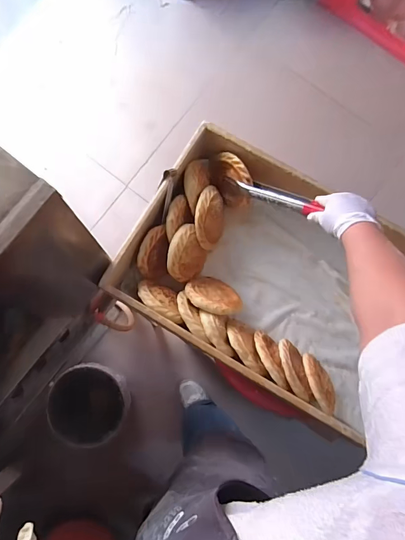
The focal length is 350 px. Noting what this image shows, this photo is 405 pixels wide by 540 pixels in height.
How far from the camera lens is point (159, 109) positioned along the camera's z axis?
5.804 feet

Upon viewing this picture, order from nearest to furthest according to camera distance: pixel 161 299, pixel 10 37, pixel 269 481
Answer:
pixel 269 481 → pixel 161 299 → pixel 10 37

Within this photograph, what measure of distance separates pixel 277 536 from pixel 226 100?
206.6cm

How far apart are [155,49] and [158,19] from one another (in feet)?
0.367

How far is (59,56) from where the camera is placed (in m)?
1.649

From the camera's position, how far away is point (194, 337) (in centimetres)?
67.7

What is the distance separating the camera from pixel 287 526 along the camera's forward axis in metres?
0.239

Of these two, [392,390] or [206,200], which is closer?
[392,390]

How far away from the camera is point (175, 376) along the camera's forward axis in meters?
1.387

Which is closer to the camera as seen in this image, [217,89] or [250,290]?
[250,290]

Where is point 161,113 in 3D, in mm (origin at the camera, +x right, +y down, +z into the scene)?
(-210, -732, 1778)

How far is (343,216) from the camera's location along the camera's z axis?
0.561m

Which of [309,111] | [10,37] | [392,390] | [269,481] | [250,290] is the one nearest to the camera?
[392,390]

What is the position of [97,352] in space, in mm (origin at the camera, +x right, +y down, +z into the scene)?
(-402, 321, 1266)

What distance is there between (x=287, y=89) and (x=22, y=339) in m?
1.838

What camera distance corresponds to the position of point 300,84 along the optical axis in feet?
6.416

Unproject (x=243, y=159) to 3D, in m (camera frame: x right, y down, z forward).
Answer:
(0.079, -0.222, 0.780)

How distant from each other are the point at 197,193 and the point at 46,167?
1003 mm

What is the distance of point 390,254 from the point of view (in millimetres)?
457

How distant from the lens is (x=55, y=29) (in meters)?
1.630

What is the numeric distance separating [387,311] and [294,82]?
6.079ft

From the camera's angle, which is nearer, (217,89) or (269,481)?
(269,481)

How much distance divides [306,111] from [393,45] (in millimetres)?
474
